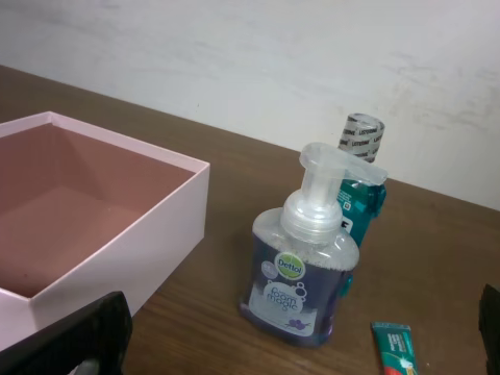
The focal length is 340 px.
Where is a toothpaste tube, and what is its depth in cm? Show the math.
Pixel: (391, 333)
Endpoints: (380, 351), (412, 345)
Apparent size = √((412 - 380)² + (351 - 345)²) = 33 px
True size ≈ 2.9 cm
Distance = focal length × true size / apparent size = 340 × 2.9 / 33 = 29.9 cm
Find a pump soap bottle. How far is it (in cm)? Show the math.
Pixel: (305, 249)
Endpoints: (253, 223), (357, 261)
Apparent size = √((357 - 253)² + (261 - 223)²) = 111 px
True size ≈ 8.1 cm
Distance = focal length × true size / apparent size = 340 × 8.1 / 111 = 24.8 cm
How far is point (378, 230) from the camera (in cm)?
46.3
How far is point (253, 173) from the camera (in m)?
0.531
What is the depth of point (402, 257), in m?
0.419
